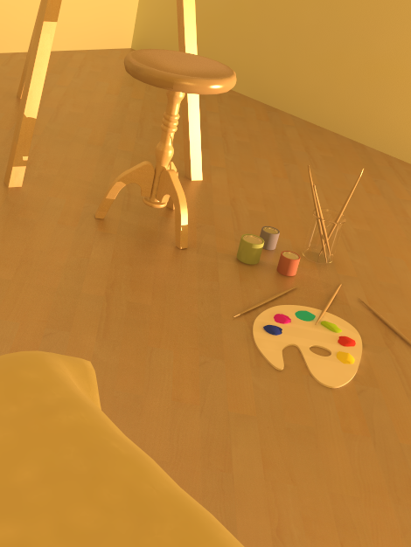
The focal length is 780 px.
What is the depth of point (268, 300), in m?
2.224
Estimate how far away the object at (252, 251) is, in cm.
244.7
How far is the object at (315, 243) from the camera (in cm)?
251.7
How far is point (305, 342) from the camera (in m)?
2.065
